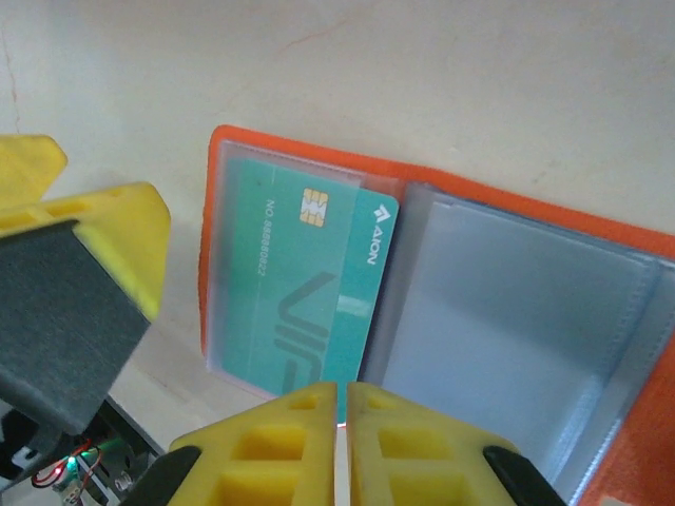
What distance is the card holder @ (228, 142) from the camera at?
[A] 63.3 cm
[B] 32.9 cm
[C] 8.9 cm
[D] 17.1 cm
[D]
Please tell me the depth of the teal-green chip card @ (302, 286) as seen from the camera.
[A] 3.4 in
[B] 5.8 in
[B]
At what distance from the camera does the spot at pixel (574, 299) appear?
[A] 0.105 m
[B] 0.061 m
[A]
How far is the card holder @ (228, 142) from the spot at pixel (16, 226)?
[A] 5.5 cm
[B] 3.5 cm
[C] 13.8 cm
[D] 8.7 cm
[D]
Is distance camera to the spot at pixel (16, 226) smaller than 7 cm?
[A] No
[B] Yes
[A]
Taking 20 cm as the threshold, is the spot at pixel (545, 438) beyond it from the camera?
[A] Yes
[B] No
[B]
